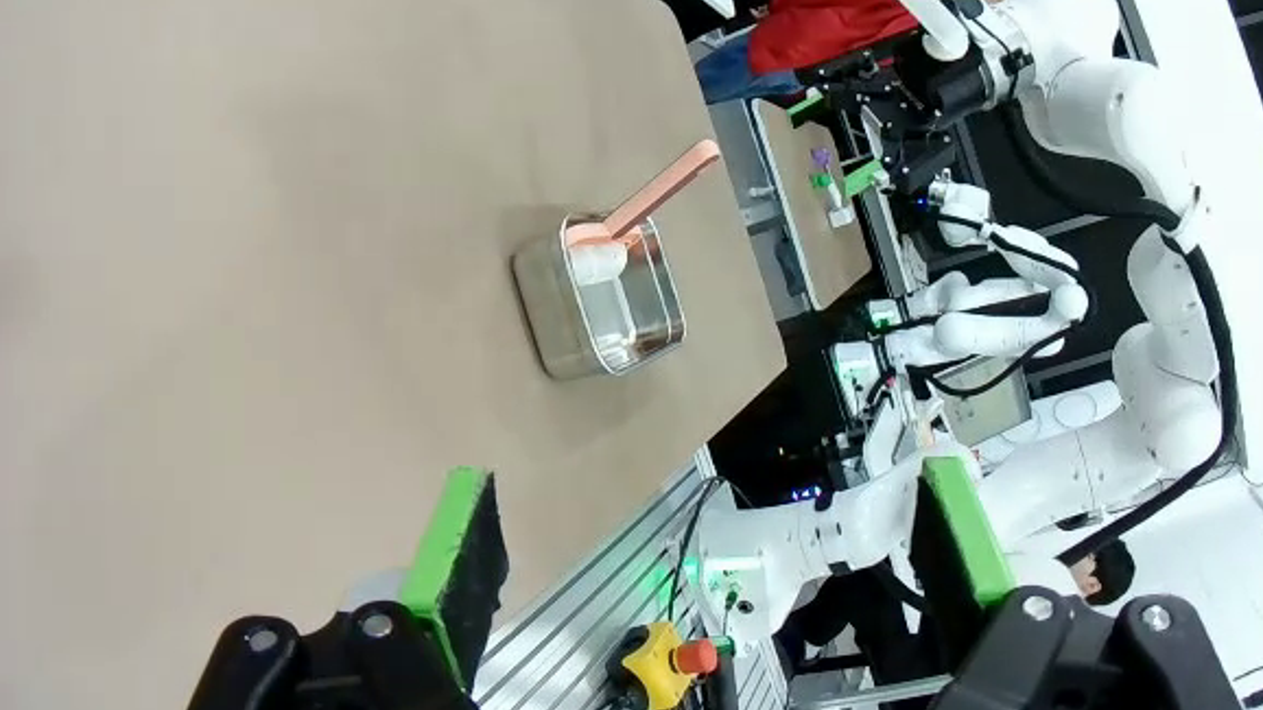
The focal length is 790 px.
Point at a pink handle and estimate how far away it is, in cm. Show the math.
Position in the image: (702, 156)
Endpoints: (607, 232), (715, 143)
Apparent size = √((715 − 607)² + (232 − 143)²) = 140 px
Physical size ≈ 11.1 cm
Distance from the camera = focal length × physical size ÷ apparent size = 790 × 11.1 ÷ 140 = 62.6 cm
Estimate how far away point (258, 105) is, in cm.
39.5
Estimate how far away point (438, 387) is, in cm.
47.8
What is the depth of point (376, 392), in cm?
42.7
